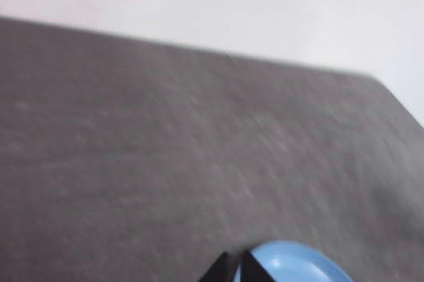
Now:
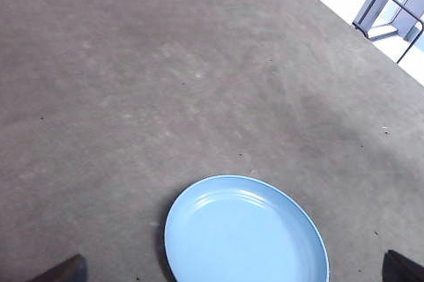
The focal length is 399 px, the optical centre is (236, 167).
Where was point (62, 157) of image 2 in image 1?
[157, 191]
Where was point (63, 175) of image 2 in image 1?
[154, 207]
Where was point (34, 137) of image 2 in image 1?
[138, 168]
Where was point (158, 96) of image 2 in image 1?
[245, 157]
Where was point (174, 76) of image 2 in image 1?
[262, 142]
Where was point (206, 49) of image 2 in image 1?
[293, 125]
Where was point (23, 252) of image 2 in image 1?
[110, 267]
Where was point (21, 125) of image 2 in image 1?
[130, 156]
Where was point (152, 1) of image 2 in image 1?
[253, 74]
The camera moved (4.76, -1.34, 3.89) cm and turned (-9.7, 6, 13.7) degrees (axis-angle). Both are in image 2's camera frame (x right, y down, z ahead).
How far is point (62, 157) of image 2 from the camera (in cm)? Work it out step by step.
Match in image 1: (157, 191)
Lens distortion: small
Corrected for the turn = (157, 191) rotated by (9.7, -6, -13.7) degrees = (113, 147)
Parallax in x = 113 − 62 = 51 px
Pixels from centre = 113 − 236 = -123 px
Depth = (focal length × move right − pixels from centre × move ahead) ÷ parallax = (399 × 4.76 − (-123) × 3.89) ÷ 51 = (1899.24 − (-478.47)) ÷ 51 = 2377.71 ÷ 51 = 46.6 cm
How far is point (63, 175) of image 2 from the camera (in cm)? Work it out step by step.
Match in image 1: (154, 207)
Lens distortion: small
Corrected for the turn = (154, 207) rotated by (9.7, -6, -13.7) degrees = (114, 164)
Parallax in x = 114 − 63 = 51 px
Pixels from centre = 114 − 236 = -122 px
Depth = (focal length × move right − pixels from centre × move ahead) ÷ parallax = (399 × 4.76 − (-122) × 3.89) ÷ 51 = (1899.24 − (-474.58)) ÷ 51 = 2373.82 ÷ 51 = 46.5 cm
